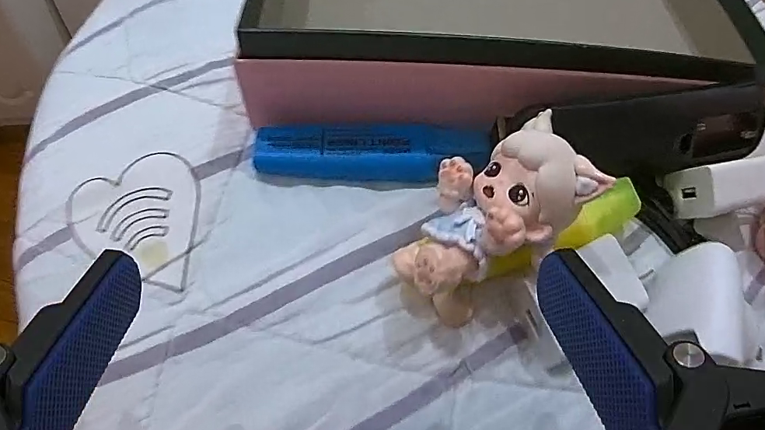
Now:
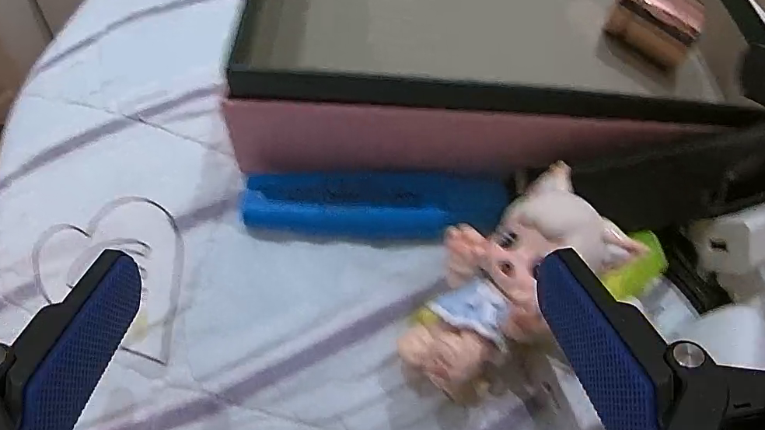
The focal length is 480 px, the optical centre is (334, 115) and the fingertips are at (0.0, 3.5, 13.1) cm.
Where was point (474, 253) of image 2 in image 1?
[462, 179]
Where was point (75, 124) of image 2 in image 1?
[104, 94]
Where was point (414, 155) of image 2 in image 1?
[408, 105]
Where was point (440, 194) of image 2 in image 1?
[430, 140]
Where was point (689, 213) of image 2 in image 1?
[663, 163]
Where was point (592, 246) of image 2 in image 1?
[566, 175]
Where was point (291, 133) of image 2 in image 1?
[297, 88]
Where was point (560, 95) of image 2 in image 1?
[544, 47]
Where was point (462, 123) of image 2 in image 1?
[447, 73]
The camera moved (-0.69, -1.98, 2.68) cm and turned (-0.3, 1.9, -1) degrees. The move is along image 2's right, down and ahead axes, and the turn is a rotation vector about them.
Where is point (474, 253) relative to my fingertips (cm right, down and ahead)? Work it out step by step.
Match in image 1: (462, 179)
Lens distortion: too large to triangulate
Estimated depth ≈ 14.1 cm
Right of the camera ≈ 4.4 cm
Down from the camera ≈ 4.3 cm
Offset = (right, down, depth) - fingertips = (4.4, 4.3, 14.1) - (0.0, 3.5, 13.1) = (4.4, 0.8, 1.0) cm
Is that point where the fingertips would close? maybe
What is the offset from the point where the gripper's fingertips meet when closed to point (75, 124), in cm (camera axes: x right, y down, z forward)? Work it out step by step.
Match in image 1: (104, 94)
Lens distortion: too large to triangulate
Estimated depth ≈ 20.7 cm
Right of the camera ≈ -12.5 cm
Down from the camera ≈ 0.4 cm
Offset = (right, down, depth) - fingertips = (-12.5, 0.4, 20.7) - (0.0, 3.5, 13.1) = (-12.5, -3.1, 7.6) cm
Is that point where the fingertips would close? no
